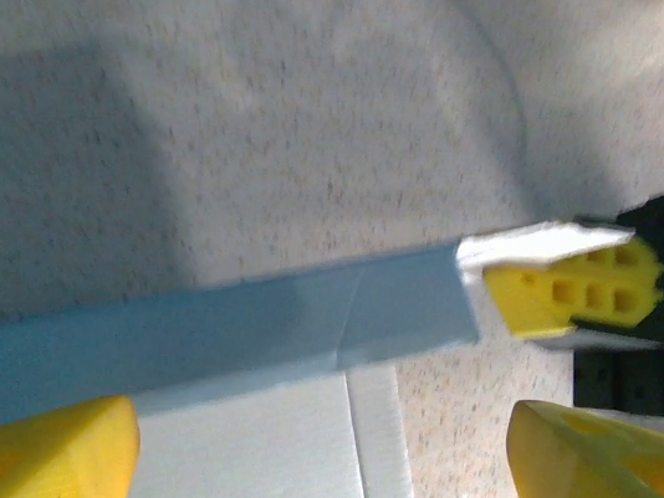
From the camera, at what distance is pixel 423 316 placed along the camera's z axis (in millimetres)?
128

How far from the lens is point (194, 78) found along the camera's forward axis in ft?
0.937

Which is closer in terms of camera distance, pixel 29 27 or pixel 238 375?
pixel 238 375

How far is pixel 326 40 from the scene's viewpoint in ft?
1.081

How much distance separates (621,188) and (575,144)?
0.070 m

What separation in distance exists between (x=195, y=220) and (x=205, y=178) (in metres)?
0.026

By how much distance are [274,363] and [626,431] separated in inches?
2.80

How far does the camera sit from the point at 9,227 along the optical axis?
235mm

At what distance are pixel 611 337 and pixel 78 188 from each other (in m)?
0.261

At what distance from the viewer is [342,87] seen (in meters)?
0.332

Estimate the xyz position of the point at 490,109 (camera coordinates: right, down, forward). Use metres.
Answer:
(0.128, -0.112, 0.393)

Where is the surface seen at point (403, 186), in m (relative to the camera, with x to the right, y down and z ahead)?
(0.051, -0.044, 0.347)

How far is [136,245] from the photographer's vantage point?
26.2cm

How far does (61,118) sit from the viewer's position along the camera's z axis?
25.1cm

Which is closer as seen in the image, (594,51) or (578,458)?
(578,458)

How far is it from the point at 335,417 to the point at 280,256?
0.354ft

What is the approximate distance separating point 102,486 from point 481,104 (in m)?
0.381

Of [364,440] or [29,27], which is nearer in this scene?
[29,27]

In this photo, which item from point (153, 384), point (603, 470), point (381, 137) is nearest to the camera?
point (603, 470)

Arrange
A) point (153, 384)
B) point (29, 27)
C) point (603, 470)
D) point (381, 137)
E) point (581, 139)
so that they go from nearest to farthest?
point (603, 470) < point (153, 384) < point (29, 27) < point (381, 137) < point (581, 139)

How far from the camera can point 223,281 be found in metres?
0.283

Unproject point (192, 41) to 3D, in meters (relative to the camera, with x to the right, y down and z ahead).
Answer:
(-0.084, -0.125, 0.287)

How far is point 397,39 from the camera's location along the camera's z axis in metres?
0.357
